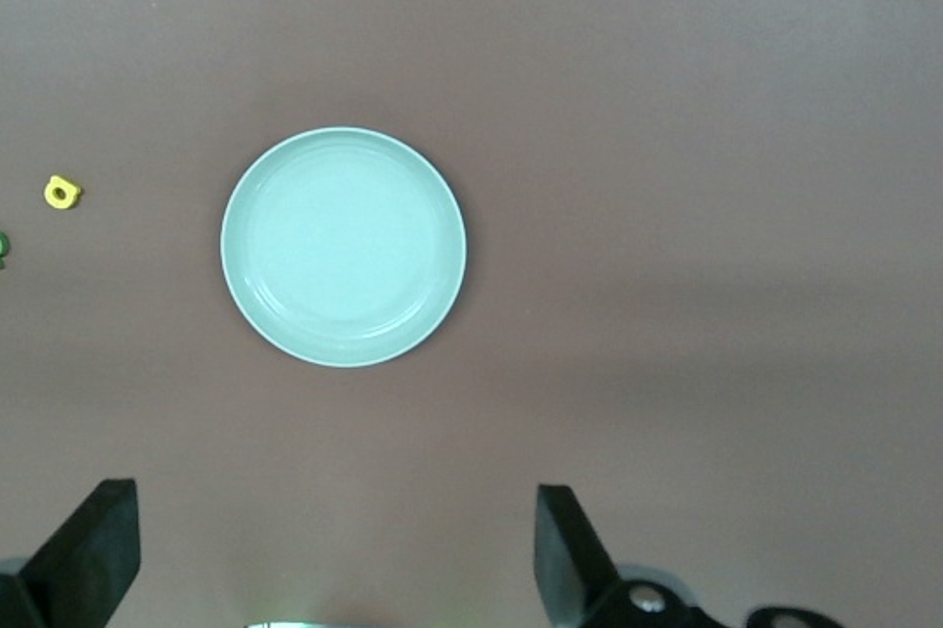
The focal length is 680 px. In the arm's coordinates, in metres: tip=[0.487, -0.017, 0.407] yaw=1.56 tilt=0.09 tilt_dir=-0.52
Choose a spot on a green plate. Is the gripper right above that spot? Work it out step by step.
Green plate: pixel (343, 247)
Going straight down, the gripper lands at: (391, 228)
Error right in the picture ≈ -0.041 m
Error up in the picture ≈ -0.016 m
Picture right, in the arm's axes = (cos(yaw), sin(yaw)) = (cos(1.56), sin(1.56)) = (0.011, 1.000)
Picture up, in the arm's axes = (-sin(yaw), cos(yaw)) = (-1.000, 0.011)
Move = error right · picture right + error up · picture up = -0.041 · (0.011, 1.000) + (-0.016) · (-1.000, 0.011) = (0.016, -0.041) m
Target = tip + move = (0.487, -0.017) + (0.016, -0.041) = (0.503, -0.058) m
Length of the move = √(0.016² + (-0.041)²) = 0.044 m
Lined up (within 0.02 m)? 0.044 ≥ 0.02, so no
